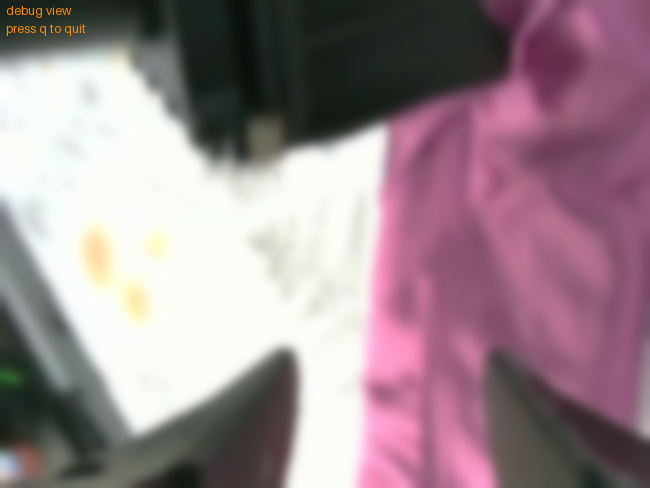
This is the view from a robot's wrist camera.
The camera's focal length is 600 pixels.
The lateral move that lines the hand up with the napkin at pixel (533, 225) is 4.4 centimetres right.
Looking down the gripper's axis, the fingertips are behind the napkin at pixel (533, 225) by 5.2 centimetres.
